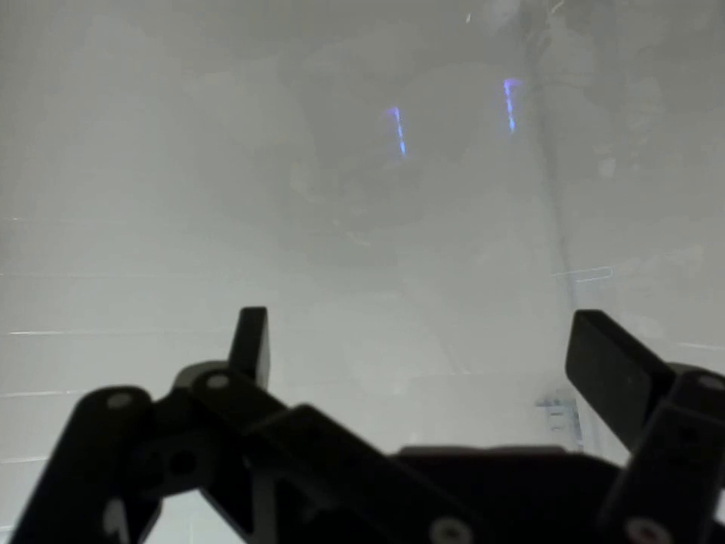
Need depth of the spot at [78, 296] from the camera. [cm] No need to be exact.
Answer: 96 centimetres
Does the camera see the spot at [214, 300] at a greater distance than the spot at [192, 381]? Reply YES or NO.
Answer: YES
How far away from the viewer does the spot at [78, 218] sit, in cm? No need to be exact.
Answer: 98 centimetres
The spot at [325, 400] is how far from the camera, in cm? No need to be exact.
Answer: 107 centimetres
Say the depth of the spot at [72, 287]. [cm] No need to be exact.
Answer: 96 centimetres
